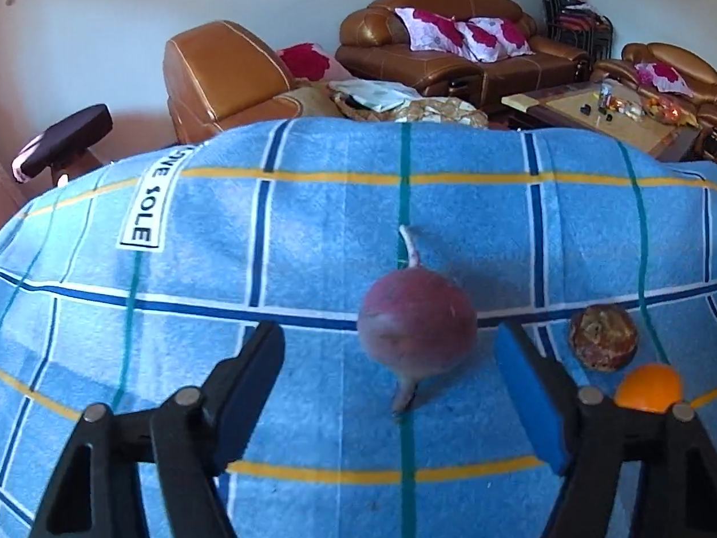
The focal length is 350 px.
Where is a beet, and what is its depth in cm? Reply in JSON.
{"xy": [418, 323], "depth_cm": 13.5}
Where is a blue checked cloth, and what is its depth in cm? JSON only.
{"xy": [116, 289], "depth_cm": 16.2}
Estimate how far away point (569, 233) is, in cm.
18.7
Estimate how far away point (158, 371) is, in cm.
14.5
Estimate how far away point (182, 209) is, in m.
0.179
